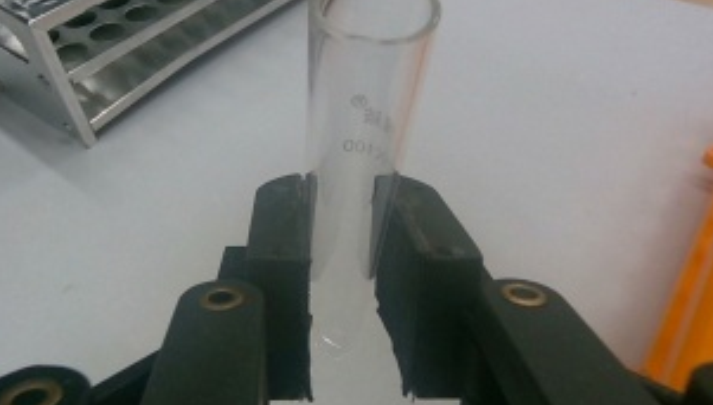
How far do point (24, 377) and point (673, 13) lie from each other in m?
0.42

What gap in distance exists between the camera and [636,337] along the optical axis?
0.664 ft

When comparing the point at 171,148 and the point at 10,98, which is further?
the point at 10,98

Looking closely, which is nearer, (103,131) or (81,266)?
(81,266)

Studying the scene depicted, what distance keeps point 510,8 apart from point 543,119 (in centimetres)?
11.7

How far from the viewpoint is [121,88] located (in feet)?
0.89

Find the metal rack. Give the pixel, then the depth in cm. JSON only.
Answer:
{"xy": [124, 13], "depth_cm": 26.7}

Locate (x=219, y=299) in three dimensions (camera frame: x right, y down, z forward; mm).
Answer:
(-20, 14, 73)

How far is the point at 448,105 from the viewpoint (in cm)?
29.5

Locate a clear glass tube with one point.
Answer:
[361,140]

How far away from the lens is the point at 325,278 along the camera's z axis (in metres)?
0.10

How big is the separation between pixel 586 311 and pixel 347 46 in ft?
0.59

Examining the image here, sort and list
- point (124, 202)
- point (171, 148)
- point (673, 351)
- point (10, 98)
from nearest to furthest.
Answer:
point (673, 351) < point (124, 202) < point (171, 148) < point (10, 98)

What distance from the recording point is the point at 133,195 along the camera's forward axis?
0.800 feet

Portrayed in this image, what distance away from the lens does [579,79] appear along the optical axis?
31.3 centimetres

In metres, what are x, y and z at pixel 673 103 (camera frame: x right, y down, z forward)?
(0.171, -0.054, 0.299)

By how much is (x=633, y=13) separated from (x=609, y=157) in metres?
0.15

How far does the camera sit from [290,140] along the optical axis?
0.27 meters

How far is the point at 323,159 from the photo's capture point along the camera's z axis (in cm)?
8.0
